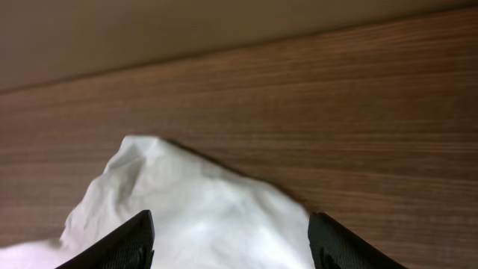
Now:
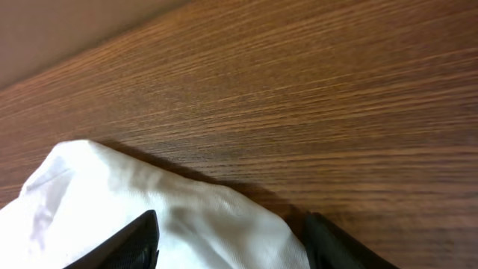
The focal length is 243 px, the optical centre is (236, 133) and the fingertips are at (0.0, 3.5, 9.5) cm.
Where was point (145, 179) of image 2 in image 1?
[210, 172]
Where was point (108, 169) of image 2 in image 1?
[179, 160]
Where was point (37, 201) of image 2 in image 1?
[120, 178]
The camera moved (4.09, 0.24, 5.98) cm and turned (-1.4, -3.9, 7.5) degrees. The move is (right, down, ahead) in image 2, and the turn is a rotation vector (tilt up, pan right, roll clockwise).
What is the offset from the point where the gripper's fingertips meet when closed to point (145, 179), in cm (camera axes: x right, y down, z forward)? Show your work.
In image 1: (210, 172)
Lens distortion: small
Corrected for the turn = (210, 172) rotated by (1.4, 3.9, -7.5) degrees = (232, 168)
Shift in x = 232 - 145 = 87 px
Pixels from centre = 232 - 236 = -4 px
Depth = (focal length · move right - pixels from centre · move ahead) / shift = (243 · 4.09 - (-4) · 5.98) / 87 = (993.87 - (-23.92)) / 87 = 1017.79 / 87 = 11.7 cm
Right of the camera = (x - centre x) · depth / focal length = (145 - 236) · 11.7 / 243 = -4.4 cm
Down from the camera = (y - centre y) · depth / focal length = (179 - 133) · 11.7 / 243 = 2.2 cm
From the fingertips = (right, down, depth) - fingertips = (-4.4, 2.2, 11.7) - (0.0, 3.5, 9.5) = (-4.4, -1.3, 2.2) cm
Would closing now pinch that exact spot? no
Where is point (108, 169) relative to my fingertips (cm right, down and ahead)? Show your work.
In image 1: (179, 160)
Lens distortion: small
Corrected for the turn = (179, 160) rotated by (1.4, 3.9, -7.5) degrees = (200, 160)
Shift in x = 200 - 108 = 92 px
Pixels from centre = 200 - 236 = -36 px
Depth = (focal length · move right - pixels from centre · move ahead) / shift = (243 · 4.09 - (-36) · 5.98) / 92 = (993.87 - (-215.28)) / 92 = 1209.15 / 92 = 13.1 cm
Right of the camera = (x - centre x) · depth / focal length = (108 - 236) · 13.1 / 243 = -6.9 cm
Down from the camera = (y - centre y) · depth / focal length = (169 - 133) · 13.1 / 243 = 1.9 cm
From the fingertips = (right, down, depth) - fingertips = (-6.9, 1.9, 13.1) - (0.0, 3.5, 9.5) = (-6.9, -1.6, 3.6) cm
Would closing now pinch that exact spot? no
